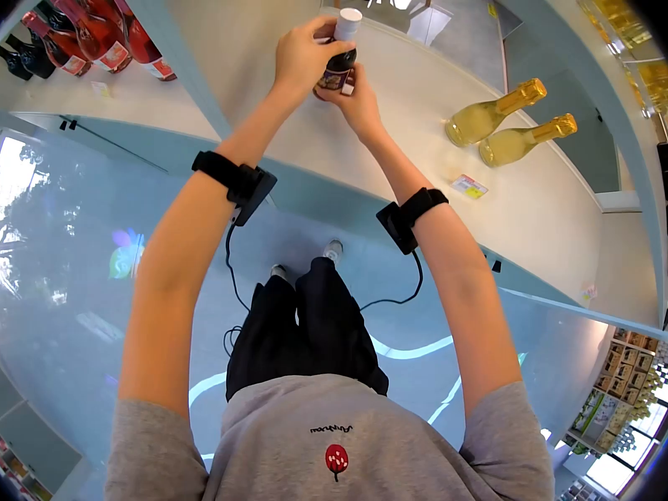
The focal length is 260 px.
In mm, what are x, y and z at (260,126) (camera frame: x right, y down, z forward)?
(-65, -112, 207)

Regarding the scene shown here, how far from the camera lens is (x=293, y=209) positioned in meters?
1.284

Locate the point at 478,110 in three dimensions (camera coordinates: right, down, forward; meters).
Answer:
(0.255, -0.244, 0.348)

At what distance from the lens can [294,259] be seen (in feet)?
4.362

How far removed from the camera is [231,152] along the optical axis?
0.198 meters

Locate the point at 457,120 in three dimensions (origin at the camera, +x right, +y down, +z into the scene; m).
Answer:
(0.237, -0.244, 0.400)

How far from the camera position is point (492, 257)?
0.560m

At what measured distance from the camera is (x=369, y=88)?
11.89 inches

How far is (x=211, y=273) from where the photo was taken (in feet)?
4.356

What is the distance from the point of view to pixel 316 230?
1.332 metres

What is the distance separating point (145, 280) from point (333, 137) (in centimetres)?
35.0

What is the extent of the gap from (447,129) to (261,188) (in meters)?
0.381

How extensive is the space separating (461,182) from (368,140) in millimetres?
219

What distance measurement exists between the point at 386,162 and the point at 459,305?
0.621ft

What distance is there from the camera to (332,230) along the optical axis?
4.427 ft

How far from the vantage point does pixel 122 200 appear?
680mm
